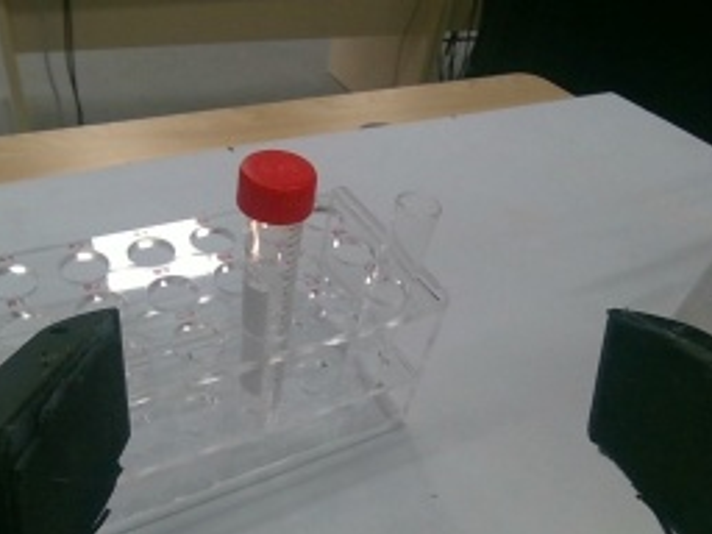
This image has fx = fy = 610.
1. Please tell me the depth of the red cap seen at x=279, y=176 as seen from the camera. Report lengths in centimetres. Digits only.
15.7
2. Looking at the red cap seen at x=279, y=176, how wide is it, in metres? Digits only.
0.020
